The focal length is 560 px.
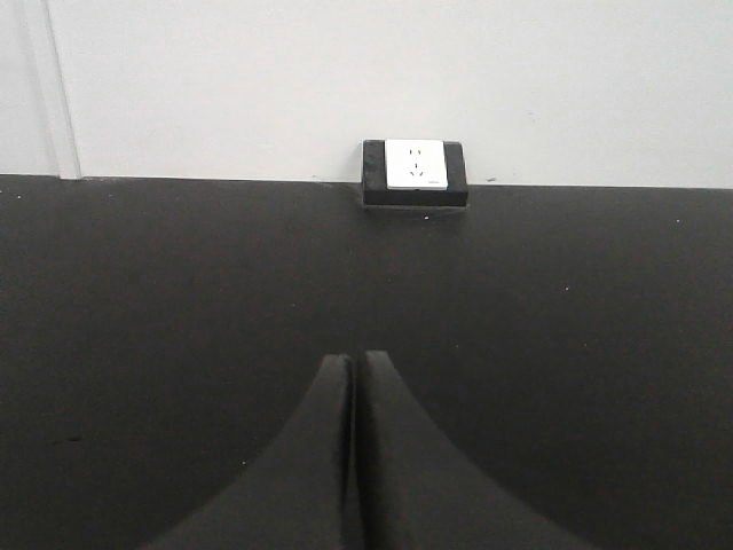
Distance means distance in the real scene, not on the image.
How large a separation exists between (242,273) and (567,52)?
0.542m

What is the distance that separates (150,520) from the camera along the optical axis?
13.60 inches

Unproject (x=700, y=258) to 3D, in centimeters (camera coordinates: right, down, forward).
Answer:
(41.4, 1.0, 68.0)

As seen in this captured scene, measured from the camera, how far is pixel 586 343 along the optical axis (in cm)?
52.3

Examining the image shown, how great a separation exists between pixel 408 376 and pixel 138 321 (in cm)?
25.7

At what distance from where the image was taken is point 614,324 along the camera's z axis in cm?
55.0

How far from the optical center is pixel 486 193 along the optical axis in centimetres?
84.3

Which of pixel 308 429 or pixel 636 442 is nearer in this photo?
pixel 308 429

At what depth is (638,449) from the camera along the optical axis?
410mm

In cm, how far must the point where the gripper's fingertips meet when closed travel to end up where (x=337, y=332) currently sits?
40.6

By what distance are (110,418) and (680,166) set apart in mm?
858

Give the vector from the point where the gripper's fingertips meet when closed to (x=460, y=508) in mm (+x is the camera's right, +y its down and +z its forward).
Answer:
(12, -1, -56)

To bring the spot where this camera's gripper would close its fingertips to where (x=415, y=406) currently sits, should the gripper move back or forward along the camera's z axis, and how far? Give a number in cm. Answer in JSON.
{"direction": "back", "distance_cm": 3.0}

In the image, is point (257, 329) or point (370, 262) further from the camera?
point (370, 262)

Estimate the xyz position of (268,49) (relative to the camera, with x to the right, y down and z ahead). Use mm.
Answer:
(-117, -275, 775)

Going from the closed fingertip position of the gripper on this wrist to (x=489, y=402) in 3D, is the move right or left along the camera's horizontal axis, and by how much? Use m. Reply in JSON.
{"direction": "right", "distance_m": 0.106}

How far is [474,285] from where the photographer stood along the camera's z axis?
60.7 centimetres

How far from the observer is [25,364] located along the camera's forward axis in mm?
467

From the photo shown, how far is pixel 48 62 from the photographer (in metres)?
0.771

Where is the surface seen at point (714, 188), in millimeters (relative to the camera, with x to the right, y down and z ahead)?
(563, -97, 891)

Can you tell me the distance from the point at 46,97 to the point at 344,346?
592 mm

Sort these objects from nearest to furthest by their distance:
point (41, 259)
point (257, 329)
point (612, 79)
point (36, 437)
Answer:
point (36, 437)
point (257, 329)
point (41, 259)
point (612, 79)

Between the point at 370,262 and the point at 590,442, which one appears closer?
the point at 590,442

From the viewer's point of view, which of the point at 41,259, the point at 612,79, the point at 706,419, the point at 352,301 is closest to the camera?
the point at 706,419

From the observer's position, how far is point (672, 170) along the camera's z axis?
2.874ft

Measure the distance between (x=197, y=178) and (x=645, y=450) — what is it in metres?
0.682

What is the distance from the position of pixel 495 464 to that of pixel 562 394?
0.101 metres
